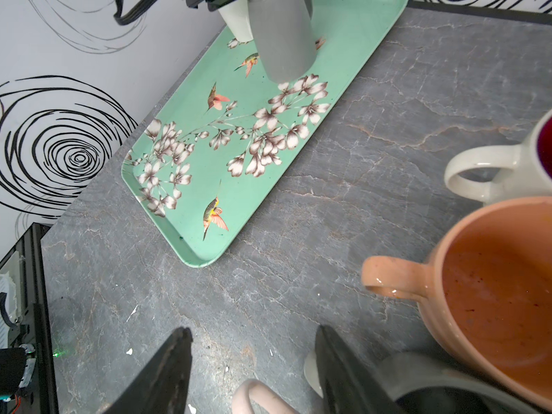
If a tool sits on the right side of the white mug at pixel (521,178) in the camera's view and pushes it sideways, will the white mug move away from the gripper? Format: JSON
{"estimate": "no"}

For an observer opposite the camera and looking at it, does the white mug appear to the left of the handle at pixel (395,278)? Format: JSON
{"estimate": "yes"}

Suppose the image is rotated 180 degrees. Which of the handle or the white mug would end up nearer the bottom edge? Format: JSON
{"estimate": "the white mug"}

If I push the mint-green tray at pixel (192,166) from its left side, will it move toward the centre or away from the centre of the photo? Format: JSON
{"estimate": "toward the centre"}

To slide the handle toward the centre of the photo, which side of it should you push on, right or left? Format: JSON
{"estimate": "right"}

